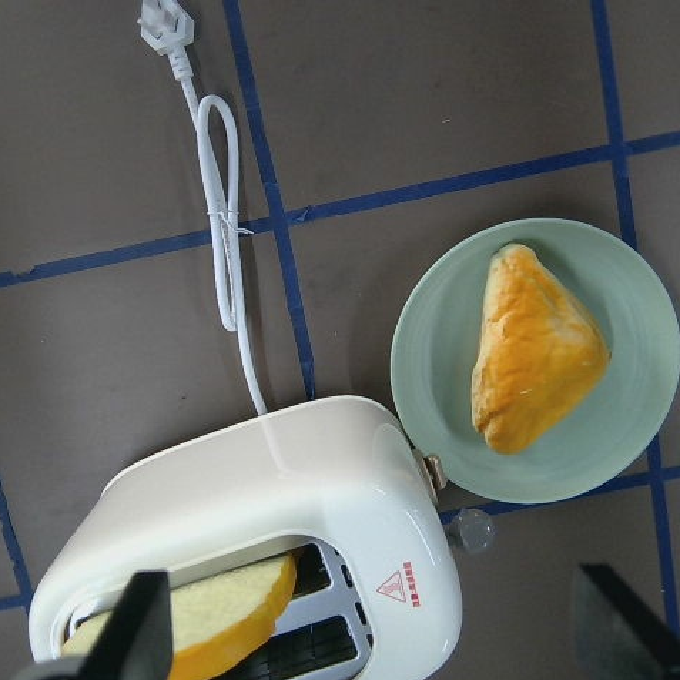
Please say distance from gripper finger tip until the toaster at (322,478). Answer in centimeters.

17.9 cm

